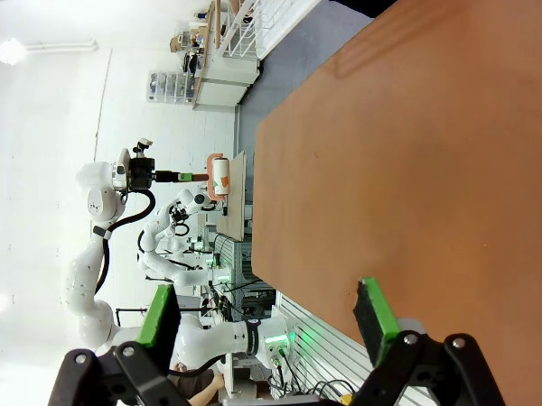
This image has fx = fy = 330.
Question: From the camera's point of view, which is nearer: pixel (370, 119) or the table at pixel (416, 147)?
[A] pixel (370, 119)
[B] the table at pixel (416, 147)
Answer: B

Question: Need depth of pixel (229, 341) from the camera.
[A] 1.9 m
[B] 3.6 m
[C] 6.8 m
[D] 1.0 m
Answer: D

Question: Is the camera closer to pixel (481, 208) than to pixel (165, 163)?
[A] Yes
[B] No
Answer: A

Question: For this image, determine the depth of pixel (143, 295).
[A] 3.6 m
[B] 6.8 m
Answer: A

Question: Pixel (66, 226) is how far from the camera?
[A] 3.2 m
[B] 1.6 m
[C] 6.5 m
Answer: A

